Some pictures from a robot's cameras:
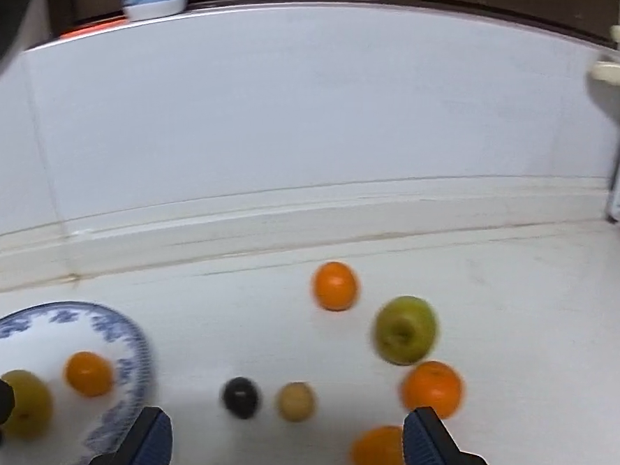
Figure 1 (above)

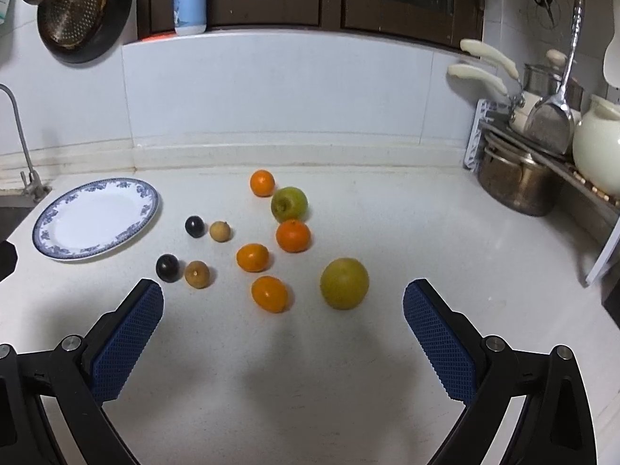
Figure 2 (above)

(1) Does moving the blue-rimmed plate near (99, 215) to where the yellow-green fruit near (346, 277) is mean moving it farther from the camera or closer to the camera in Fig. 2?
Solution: closer
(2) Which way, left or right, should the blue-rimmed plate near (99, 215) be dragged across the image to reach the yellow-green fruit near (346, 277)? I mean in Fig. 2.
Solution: right
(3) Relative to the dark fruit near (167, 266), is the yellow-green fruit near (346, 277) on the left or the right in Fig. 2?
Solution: right
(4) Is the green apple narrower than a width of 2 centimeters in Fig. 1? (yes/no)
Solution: no
